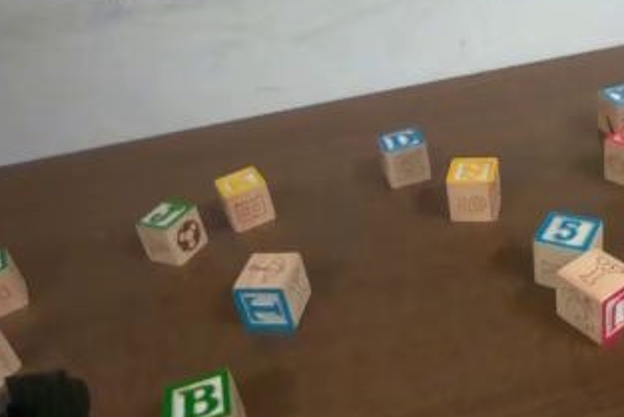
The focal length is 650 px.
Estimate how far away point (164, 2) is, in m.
0.565
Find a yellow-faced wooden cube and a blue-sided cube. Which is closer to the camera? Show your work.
Yellow-faced wooden cube: pixel (475, 170), depth ≈ 41.9 cm
Blue-sided cube: pixel (569, 234), depth ≈ 35.0 cm
Compare the depths: 35.0 < 41.9
Closer to the camera: blue-sided cube
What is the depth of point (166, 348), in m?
0.363
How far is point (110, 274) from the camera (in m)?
0.433
